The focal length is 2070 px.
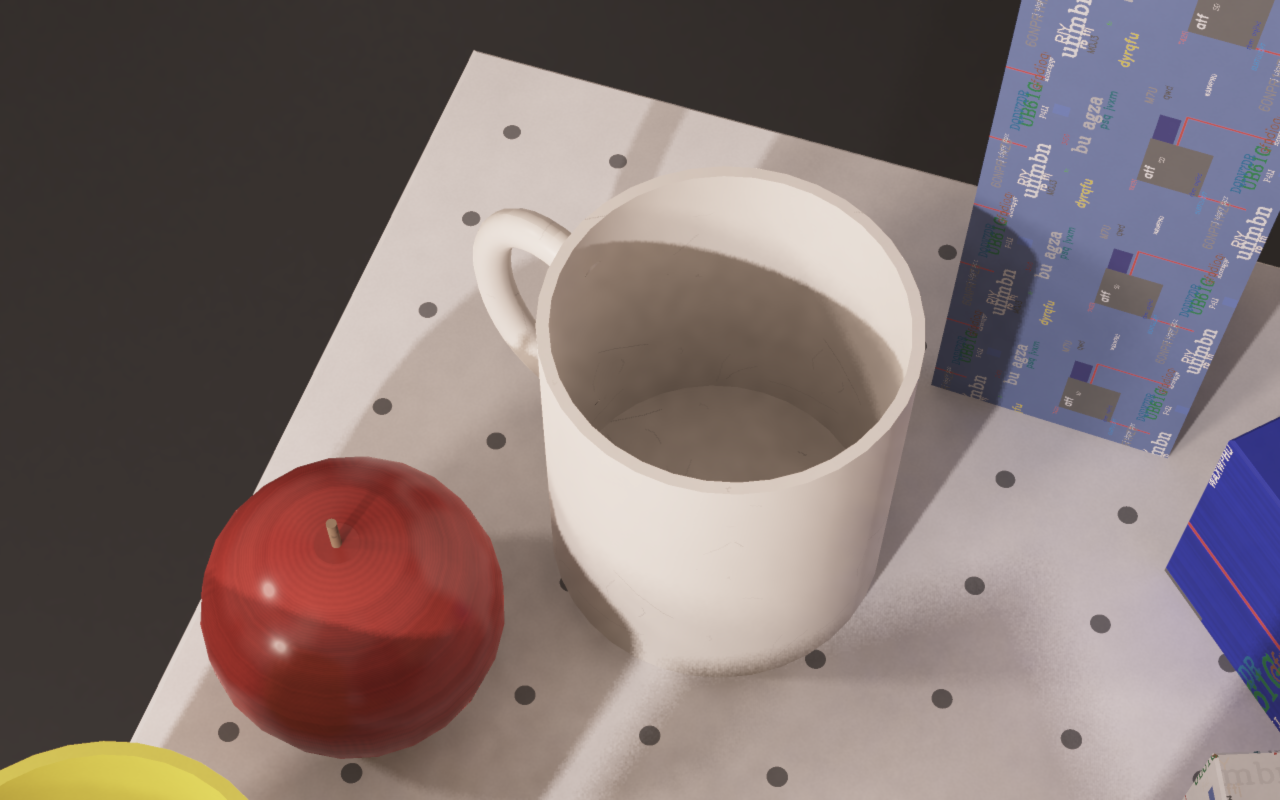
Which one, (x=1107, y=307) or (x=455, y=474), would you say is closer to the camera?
(x=1107, y=307)

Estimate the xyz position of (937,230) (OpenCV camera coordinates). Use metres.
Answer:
(0.089, -0.051, 0.617)

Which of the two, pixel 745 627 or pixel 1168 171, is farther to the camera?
pixel 745 627

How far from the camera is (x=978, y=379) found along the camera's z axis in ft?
1.893

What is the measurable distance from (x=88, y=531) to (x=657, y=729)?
79.1 centimetres

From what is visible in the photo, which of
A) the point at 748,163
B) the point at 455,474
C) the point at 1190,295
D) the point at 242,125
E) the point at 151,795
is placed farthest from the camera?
the point at 242,125

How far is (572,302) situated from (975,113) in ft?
3.140

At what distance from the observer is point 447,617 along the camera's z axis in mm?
489

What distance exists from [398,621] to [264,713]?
0.042m

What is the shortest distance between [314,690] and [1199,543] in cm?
22.8

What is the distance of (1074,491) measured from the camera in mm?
572

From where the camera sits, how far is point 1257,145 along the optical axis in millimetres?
460

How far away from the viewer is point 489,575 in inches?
19.86

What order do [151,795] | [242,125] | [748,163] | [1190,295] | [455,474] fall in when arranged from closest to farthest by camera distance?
[151,795], [1190,295], [455,474], [748,163], [242,125]

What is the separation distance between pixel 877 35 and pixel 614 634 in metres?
0.977

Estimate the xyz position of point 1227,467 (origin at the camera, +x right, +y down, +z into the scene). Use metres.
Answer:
(0.143, 0.016, 0.503)

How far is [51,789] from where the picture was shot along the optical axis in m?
0.445

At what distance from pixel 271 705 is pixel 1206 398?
27.6 centimetres

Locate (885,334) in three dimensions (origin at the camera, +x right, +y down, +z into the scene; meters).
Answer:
(0.060, -0.016, 0.509)

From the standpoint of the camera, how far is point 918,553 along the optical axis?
0.562 meters

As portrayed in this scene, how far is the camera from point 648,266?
1.722 ft

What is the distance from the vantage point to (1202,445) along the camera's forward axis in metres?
0.579

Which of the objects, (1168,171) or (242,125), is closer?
(1168,171)
